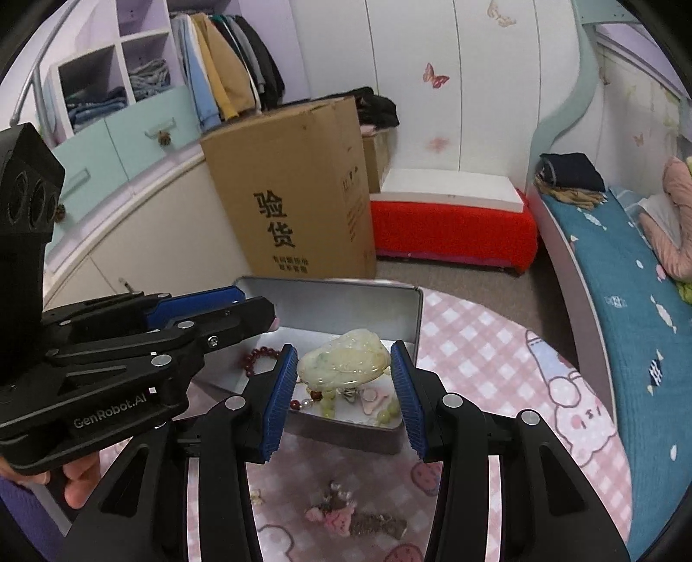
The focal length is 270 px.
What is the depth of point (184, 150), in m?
0.763
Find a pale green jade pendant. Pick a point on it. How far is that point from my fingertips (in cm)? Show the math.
Where the fingertips would meet: pixel (343, 361), depth ≈ 12.9 cm
Pale green jade pendant: pixel (342, 357), depth ≈ 11.7 cm
Forward = object depth - fingertip depth = 11.7 - 12.9 = -1.2 cm
Right of the fingertips ≈ -0.1 cm
Down from the fingertips ≈ -0.6 cm
Straight-line distance = sqrt(forward^2 + right^2 + down^2) = sqrt((-1.2)^2 + (-0.1)^2 + (-0.6)^2) = 1.3 cm
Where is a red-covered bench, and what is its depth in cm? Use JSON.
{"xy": [450, 225], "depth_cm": 105.3}
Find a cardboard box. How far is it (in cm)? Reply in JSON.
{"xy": [299, 190], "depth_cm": 73.7}
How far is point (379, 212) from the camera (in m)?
1.112
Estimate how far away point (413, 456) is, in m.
0.150
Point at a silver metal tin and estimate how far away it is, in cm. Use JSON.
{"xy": [329, 303], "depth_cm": 19.9}
